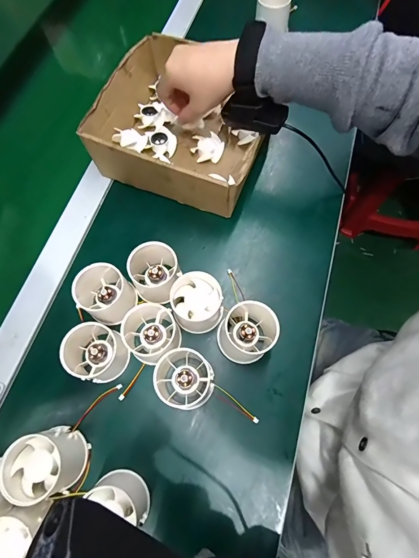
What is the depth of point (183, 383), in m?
0.301
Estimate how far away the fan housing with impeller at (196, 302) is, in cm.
34.4
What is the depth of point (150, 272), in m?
0.324
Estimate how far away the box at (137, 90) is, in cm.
40.7
